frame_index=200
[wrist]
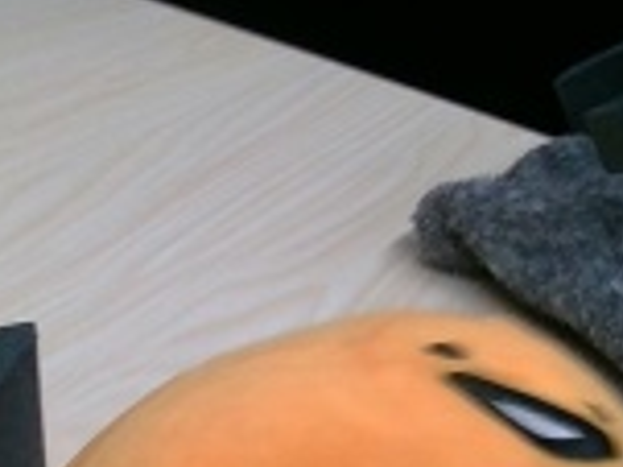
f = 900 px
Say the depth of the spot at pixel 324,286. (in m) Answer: About 0.344m.
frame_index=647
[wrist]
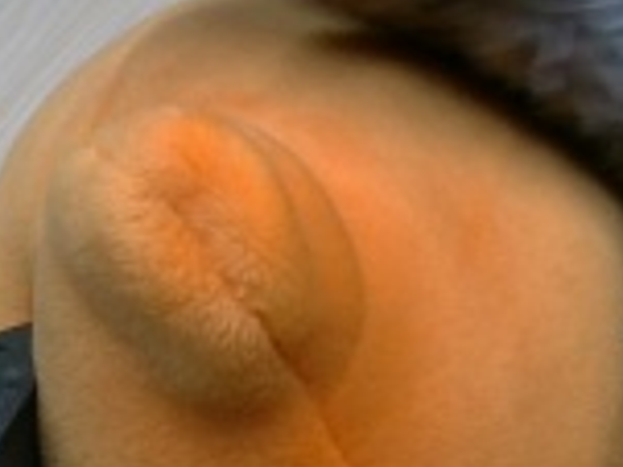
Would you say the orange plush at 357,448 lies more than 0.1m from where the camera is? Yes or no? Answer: No
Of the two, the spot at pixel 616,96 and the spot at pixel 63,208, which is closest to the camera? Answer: The spot at pixel 63,208 is closest.
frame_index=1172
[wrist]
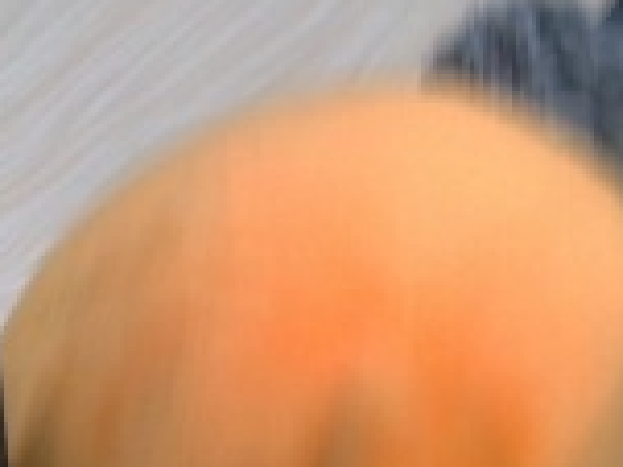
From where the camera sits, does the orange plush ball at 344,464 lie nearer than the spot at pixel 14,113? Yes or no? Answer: Yes
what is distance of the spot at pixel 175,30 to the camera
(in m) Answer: Its depth is about 0.371m.
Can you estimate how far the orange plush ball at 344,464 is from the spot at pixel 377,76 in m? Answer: About 0.275m, straight-line.
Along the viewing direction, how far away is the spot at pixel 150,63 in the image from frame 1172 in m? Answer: It's roughly 0.348m from the lens.
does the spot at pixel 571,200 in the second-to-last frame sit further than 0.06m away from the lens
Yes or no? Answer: Yes
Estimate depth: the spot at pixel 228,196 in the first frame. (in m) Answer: Estimated at 0.395m.
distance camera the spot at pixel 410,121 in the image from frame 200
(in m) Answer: It's about 0.494m away.
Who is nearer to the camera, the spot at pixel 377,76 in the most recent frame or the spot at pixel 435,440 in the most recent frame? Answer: The spot at pixel 435,440 in the most recent frame is in front.
